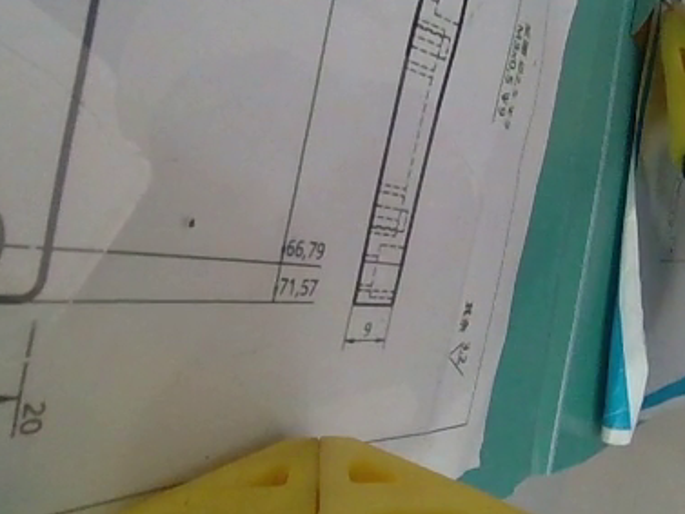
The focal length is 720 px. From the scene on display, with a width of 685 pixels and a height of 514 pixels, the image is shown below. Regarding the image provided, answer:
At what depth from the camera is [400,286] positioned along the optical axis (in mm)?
108

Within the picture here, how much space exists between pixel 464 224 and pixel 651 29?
3.20 inches

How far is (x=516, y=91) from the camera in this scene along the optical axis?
0.414ft

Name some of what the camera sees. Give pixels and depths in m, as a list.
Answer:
- files (178, 137): 0.070 m

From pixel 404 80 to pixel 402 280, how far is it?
30mm

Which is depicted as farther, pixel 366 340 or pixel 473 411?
pixel 473 411

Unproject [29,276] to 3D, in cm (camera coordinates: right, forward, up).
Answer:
(-2.7, 6.0, -0.2)

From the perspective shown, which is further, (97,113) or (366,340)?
(366,340)

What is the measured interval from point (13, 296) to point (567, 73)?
11.6cm

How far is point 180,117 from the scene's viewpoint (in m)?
0.070

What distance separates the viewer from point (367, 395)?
0.107 meters

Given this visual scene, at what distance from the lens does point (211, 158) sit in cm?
7.4

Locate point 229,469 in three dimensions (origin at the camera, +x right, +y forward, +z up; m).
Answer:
(-0.013, 0.082, -0.024)

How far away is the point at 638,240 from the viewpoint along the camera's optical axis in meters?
0.174

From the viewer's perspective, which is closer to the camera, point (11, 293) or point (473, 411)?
point (11, 293)

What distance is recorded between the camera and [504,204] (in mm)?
131

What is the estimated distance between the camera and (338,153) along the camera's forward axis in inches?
3.56

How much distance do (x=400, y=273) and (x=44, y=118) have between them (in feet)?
0.201
